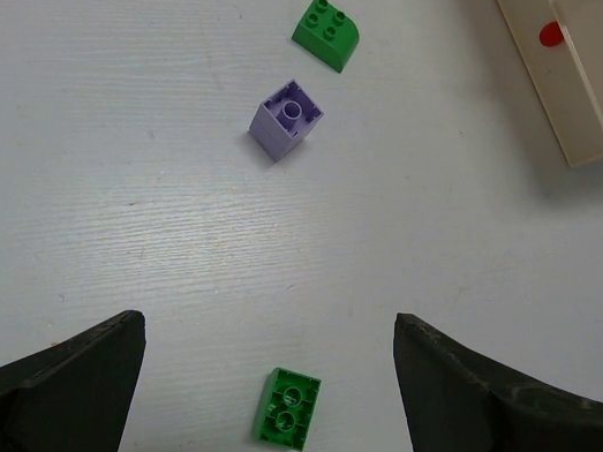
> Before I do anything, I need to know how wide the purple lego seen at <287, 117> is.
Close to 4.8 cm.
> For my lab report, what is the width of the smaller green lego seen at <326, 31>?
Best guess: 4.7 cm.
> Next, the distance between the purple lego seen at <287, 117> and the smaller green lego seen at <326, 31>.
Estimated: 9.2 cm.
> distance camera the smaller green lego seen at <326, 31>
I'd estimate 33.7 cm.
